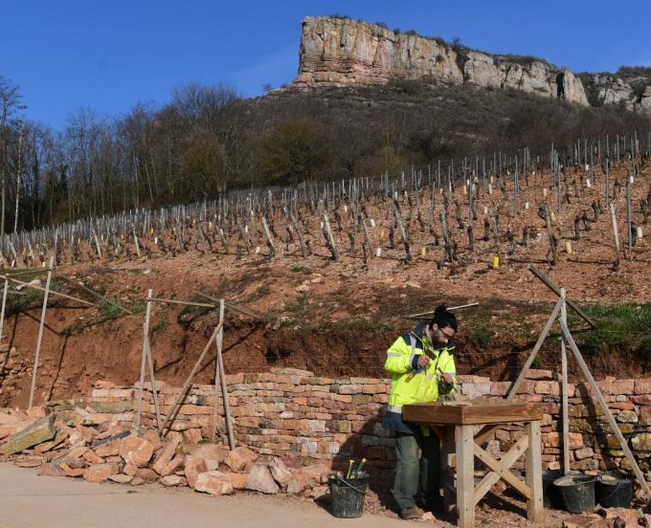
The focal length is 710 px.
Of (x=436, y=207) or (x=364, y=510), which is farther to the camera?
(x=436, y=207)

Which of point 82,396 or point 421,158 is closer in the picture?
point 82,396

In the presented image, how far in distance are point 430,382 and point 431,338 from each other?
463 millimetres

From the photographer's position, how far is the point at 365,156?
49.2 metres

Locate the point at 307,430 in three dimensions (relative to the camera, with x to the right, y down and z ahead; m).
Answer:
(-0.24, 2.27, 9.67)

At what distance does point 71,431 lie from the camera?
1134 cm

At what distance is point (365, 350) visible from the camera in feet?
35.8

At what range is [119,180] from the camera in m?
52.4

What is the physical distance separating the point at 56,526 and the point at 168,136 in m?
46.6

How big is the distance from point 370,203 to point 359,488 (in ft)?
63.1

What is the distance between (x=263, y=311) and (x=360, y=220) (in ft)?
31.5

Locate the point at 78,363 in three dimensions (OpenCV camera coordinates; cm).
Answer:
(-547, 220, 1576)

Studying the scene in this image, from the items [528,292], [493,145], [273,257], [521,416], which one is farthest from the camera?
[493,145]

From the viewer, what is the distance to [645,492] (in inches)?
281

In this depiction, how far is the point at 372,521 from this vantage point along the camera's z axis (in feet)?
22.5

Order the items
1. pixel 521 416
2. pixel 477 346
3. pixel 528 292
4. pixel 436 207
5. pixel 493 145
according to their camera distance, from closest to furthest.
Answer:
pixel 521 416, pixel 477 346, pixel 528 292, pixel 436 207, pixel 493 145

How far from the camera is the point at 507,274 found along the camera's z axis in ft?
48.7

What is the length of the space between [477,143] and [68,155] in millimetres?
31276

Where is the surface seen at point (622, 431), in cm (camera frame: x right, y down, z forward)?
(316, 179, 760)

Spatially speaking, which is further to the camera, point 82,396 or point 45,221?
point 45,221

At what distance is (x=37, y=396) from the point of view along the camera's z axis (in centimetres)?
1575

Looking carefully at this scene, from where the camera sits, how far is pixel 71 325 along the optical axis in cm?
1653

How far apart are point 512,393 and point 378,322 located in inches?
133
